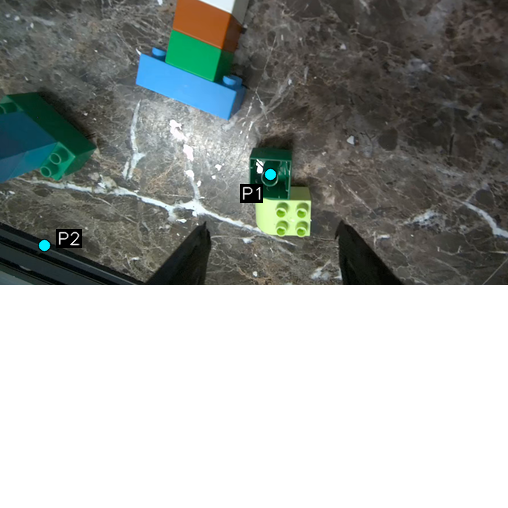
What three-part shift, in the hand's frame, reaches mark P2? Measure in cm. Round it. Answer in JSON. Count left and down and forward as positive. {"left_cm": 24, "down_cm": 11, "forward_cm": 6}
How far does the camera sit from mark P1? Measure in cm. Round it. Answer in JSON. {"estimate_cm": 15}
